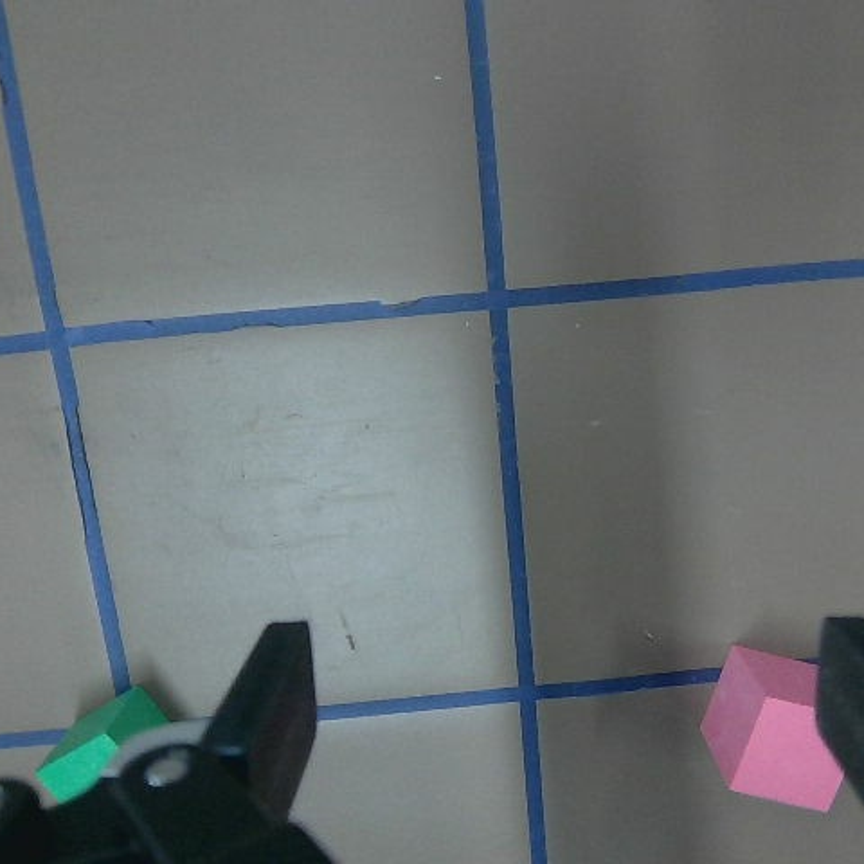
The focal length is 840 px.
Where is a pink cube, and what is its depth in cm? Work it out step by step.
Pixel: (760, 728)
Edge pixels: (761, 795), (794, 661)
Span in the image = √((794 - 761)² + (795 - 661)²) = 138 px
Real span ≈ 7.9 cm
Depth = focal length × real span / span in the image = 840 × 7.9 / 138 = 48.1 cm
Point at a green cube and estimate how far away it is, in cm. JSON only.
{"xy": [71, 769], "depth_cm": 45.7}
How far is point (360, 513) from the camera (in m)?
0.484
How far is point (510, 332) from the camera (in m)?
0.465
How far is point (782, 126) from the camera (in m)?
0.446
